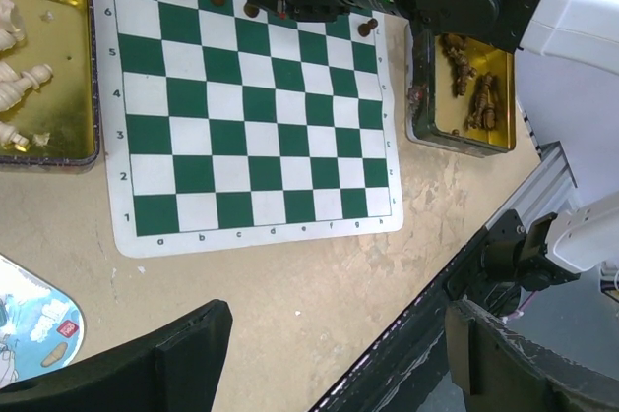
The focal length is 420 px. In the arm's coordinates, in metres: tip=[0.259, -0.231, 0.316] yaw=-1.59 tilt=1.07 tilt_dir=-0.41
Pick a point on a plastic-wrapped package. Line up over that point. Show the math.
Plastic-wrapped package: at (13, 322)
Where the gripper would land: (172, 295)
Offset right in the image ≈ -0.116 m
Offset up in the image ≈ -0.019 m
Image right, in the arm's axes = (cos(yaw), sin(yaw)) = (cos(-1.59), sin(-1.59)) = (-0.019, -1.000)
Image up, in the arm's axes = (-sin(yaw), cos(yaw)) = (1.000, -0.019)
Move = offset right × image right + offset up × image up = -0.116 × (-0.019, -1.000) + (-0.019) × (1.000, -0.019) = (-0.017, 0.116) m
Goal = tip + move = (0.259, -0.231) + (-0.017, 0.116) = (0.242, -0.115) m
Distance to move = √((-0.017)² + 0.116²) = 0.117 m
Already lined up (within 0.02 m)? 0.117 ≥ 0.02, so no
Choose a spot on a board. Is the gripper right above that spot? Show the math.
Board: at (247, 100)
Where the gripper would land: (172, 295)
Offset right in the image ≈ 0.060 m
Offset up in the image ≈ 0.203 m
Image right, in the arm's axes = (cos(yaw), sin(yaw)) = (cos(-1.59), sin(-1.59)) = (-0.019, -1.000)
Image up, in the arm's axes = (-sin(yaw), cos(yaw)) = (1.000, -0.019)
Move = offset right × image right + offset up × image up = 0.060 × (-0.019, -1.000) + 0.203 × (1.000, -0.019) = (0.202, -0.064) m
Goal = tip + move = (0.259, -0.231) + (0.202, -0.064) = (0.461, -0.295) m
Distance to move = √(0.202² + (-0.064)²) = 0.212 m
Lined up (within 0.02 m)? 0.212 ≥ 0.02, so no
